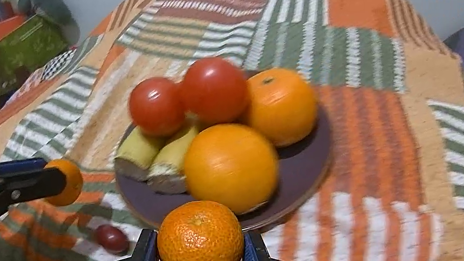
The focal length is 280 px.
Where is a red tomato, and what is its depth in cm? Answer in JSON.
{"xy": [155, 101], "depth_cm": 19.5}
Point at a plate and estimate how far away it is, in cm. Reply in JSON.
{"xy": [304, 162], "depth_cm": 19.6}
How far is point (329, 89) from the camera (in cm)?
26.5
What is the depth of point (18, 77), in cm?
95.3
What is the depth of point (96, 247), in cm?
19.8
